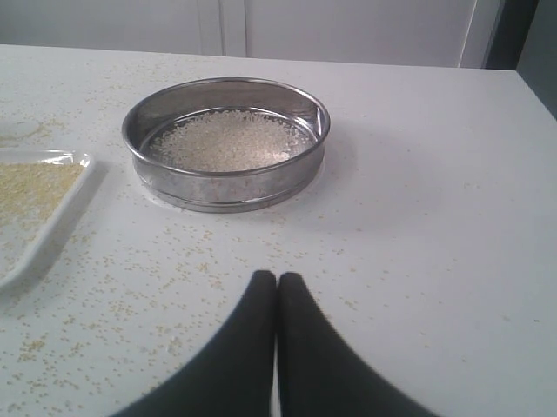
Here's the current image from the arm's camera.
In camera coordinates, the sieve at (228, 185) has a depth of 36.0 cm.
In camera coordinates, the spot at (524, 261) has a depth of 33.7 cm.
In camera coordinates, the spot at (470, 304) has a depth of 30.4 cm.
In camera coordinates, the spot at (444, 240) has a depth of 35.6 cm.
In camera coordinates, the spot at (185, 264) has a depth of 33.5 cm.
